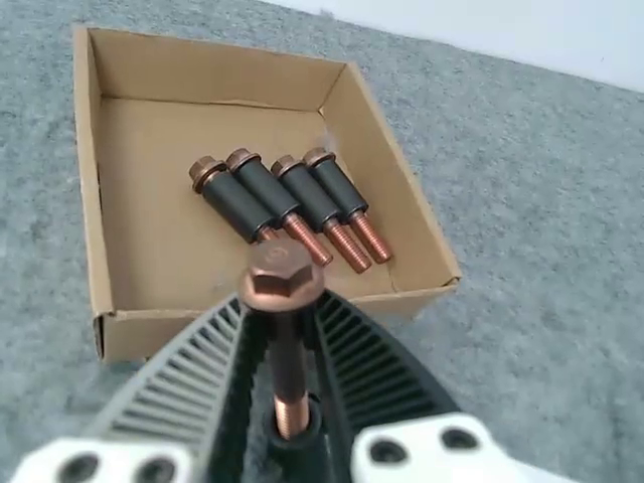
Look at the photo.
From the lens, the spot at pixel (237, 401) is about 92 mm away.
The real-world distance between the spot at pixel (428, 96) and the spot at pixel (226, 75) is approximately 191 mm.
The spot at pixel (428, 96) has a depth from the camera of 388 mm.
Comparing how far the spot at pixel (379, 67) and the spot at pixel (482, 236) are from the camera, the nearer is the spot at pixel (482, 236).
